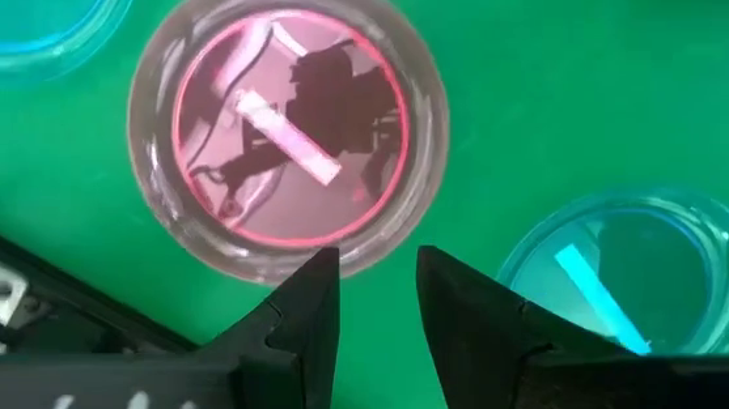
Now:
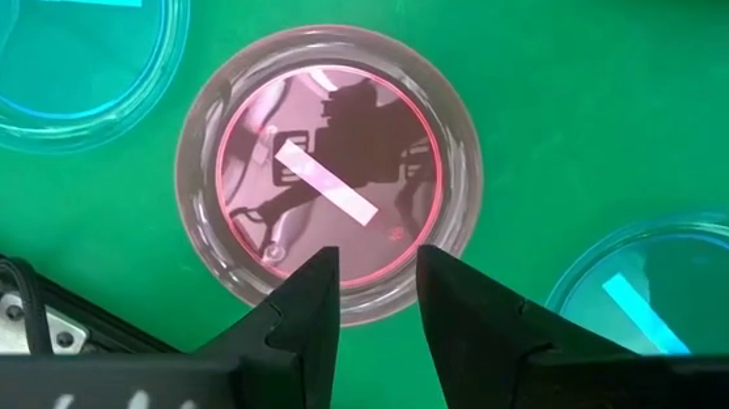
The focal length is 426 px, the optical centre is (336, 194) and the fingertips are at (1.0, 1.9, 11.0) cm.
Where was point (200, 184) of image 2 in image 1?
[154, 129]
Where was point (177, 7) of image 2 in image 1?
out of view
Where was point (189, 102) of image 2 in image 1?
[146, 39]
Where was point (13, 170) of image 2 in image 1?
out of view
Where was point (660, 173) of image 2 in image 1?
[621, 147]
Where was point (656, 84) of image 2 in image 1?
[627, 58]
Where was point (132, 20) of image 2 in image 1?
out of view
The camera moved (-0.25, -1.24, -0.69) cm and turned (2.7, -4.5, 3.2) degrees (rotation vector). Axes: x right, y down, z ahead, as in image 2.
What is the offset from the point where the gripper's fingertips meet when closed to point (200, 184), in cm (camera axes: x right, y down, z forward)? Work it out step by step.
In image 1: (154, 129)
Lens distortion: small
Without the rotation = (154, 129) rotated by (-2.7, 4.5, -3.2) degrees = (191, 160)
Shift in y = 160 - 184 = -24 px
Pixels from centre = 160 - 194 = -34 px
Depth = (focal length × move down - pixels from centre × move ahead) / shift = (426 × (-1.24) - (-34) × (-0.69)) / (-24) = (-528.24 - 23.46) / (-24) = -551.7 / (-24) = 23.0 cm
Right of the camera = (x - centre x) × depth / focal length = (200 - 336) × 23.0 / 426 = -7.3 cm
Down from the camera = (y - centre y) × depth / focal length = (184 - 194) × 23.0 / 426 = -0.5 cm
Offset = (right, down, depth) - fingertips = (-7.3, -0.5, 23.0) - (1.0, 1.9, 11.0) = (-8.3, -2.4, 12.0) cm
Would closing now pinch that exact spot? no
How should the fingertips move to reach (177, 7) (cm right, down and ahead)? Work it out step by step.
In image 1: out of view, so can't triangulate
Depth ≈ 21.8 cm
Right of the camera = (x - centre x) × depth / focal length = (177 - 336) × 21.8 / 426 = -8.1 cm
Down from the camera = (y - centre y) × depth / focal length = (7 - 194) × 21.8 / 426 = -9.6 cm
Offset = (right, down, depth) - fingertips = (-8.1, -9.6, 21.8) - (1.0, 1.9, 11.0) = (-9.1, -11.5, 10.8) cm
Would closing now pinch that exact spot? no
